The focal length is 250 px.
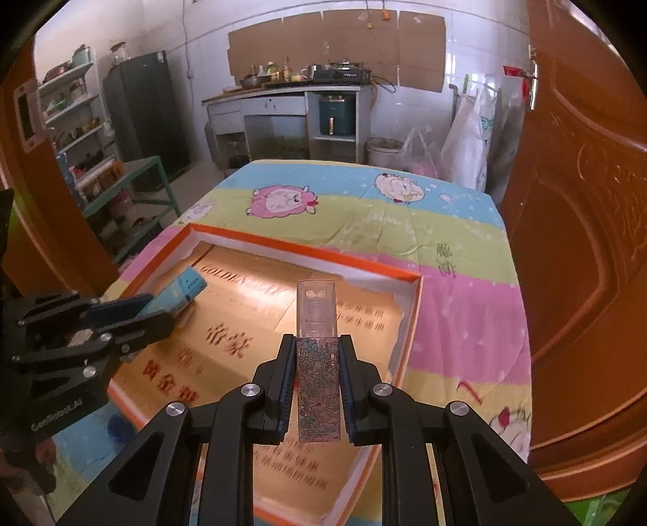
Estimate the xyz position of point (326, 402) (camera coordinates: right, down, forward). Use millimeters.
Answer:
(3, 55, 100)

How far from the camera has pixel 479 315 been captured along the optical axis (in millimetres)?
220

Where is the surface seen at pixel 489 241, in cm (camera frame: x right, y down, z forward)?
(24.7, -5.2, 29.8)

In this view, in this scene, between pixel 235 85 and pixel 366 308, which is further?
pixel 235 85

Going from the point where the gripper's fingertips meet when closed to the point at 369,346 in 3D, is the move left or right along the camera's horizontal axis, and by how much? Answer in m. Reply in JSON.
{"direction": "right", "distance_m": 0.041}

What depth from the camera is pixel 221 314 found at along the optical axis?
0.233m

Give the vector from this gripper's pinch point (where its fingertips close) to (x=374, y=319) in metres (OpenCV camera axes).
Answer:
(0.049, 0.001, 0.091)

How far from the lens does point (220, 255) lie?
30.1 centimetres

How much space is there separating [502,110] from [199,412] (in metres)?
1.703

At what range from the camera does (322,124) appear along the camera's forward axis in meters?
1.445

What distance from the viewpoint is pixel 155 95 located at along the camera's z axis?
62.18 inches

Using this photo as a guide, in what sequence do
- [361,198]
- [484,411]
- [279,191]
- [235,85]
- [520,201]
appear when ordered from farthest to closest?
[235,85] > [520,201] > [279,191] > [361,198] > [484,411]

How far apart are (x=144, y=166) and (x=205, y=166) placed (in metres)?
1.334

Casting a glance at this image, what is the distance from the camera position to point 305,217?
0.349 m

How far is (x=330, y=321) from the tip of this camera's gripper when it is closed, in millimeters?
19

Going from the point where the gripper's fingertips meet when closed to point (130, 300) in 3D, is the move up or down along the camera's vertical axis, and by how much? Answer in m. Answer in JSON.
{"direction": "up", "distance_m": 0.021}

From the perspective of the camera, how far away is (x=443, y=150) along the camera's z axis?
3.828 ft

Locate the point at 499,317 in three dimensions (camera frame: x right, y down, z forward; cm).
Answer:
(19.4, 4.3, 21.5)

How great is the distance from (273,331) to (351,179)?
1.052 feet

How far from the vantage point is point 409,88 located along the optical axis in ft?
4.351

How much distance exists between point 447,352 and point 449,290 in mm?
77

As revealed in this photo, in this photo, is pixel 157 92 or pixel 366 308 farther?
pixel 157 92

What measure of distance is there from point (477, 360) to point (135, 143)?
274.0cm

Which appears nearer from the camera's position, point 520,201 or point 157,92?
point 520,201

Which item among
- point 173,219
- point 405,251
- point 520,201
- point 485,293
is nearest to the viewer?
point 485,293

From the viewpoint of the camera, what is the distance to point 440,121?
1405 millimetres

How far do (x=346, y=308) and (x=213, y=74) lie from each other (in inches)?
104.48
